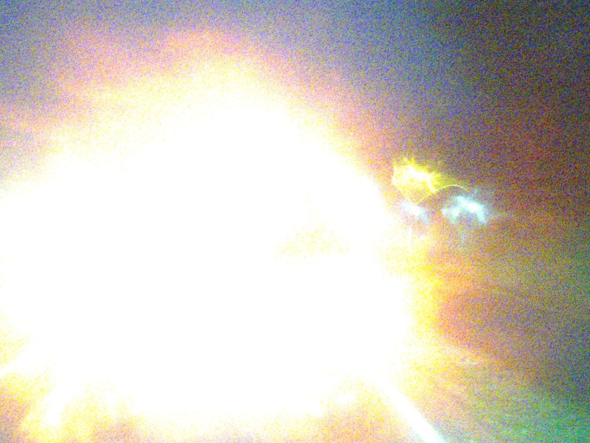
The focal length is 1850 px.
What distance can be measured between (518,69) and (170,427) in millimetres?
43440

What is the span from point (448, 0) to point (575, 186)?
8.82m

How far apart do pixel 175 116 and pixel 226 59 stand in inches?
19.8

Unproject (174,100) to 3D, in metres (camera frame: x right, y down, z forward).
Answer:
(-0.72, -0.72, 11.15)

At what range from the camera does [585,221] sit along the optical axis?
46205 millimetres

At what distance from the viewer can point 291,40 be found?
1109cm

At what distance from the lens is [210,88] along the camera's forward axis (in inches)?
438

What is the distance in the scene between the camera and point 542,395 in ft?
48.5

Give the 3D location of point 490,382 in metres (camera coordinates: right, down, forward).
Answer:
(1.67, 1.36, 15.78)

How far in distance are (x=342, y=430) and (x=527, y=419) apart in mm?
2249

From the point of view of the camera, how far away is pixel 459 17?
53971 mm

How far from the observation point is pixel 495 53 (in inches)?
2104

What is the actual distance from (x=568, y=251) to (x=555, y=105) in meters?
7.23

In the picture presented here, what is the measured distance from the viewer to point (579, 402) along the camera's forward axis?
13.9 meters

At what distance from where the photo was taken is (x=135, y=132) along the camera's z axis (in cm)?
1108

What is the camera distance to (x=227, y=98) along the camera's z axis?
11.1m

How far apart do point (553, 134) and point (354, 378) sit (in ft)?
142

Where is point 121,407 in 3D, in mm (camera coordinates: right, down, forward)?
(-1050, 1111, 11142)
